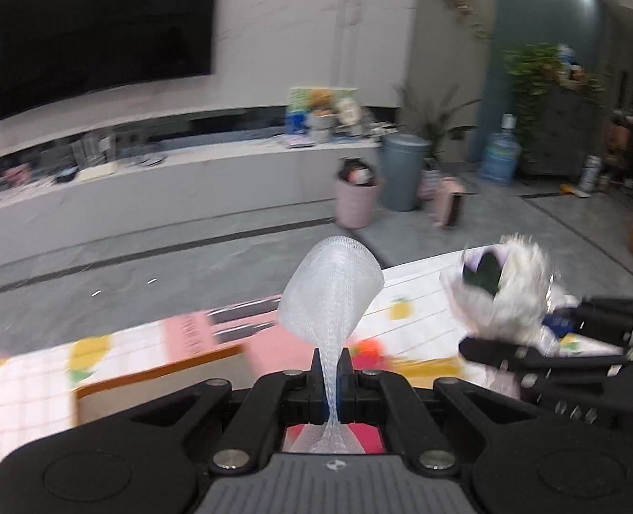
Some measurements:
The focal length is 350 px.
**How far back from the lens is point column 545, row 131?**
It's 2.377 meters away.

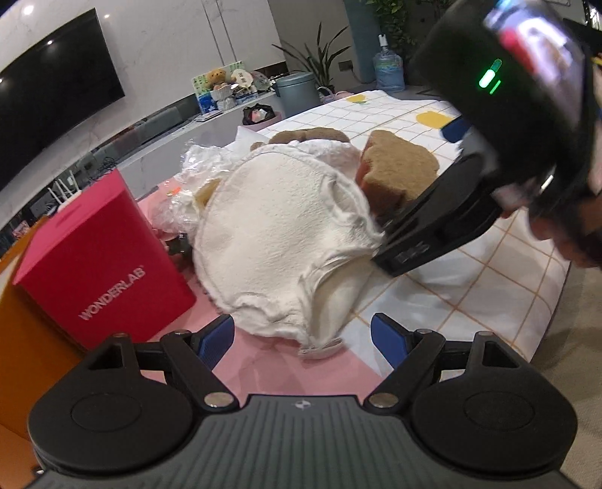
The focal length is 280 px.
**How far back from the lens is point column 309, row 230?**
It's 0.189 meters away.

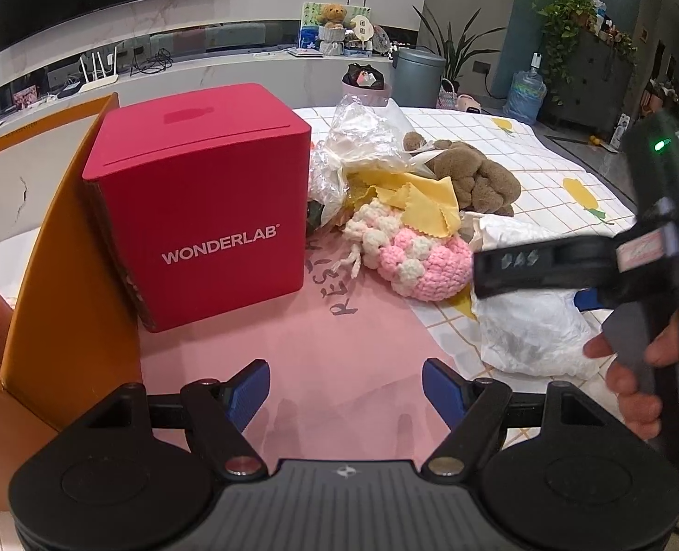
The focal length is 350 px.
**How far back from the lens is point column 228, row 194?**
It's 0.166 meters away.

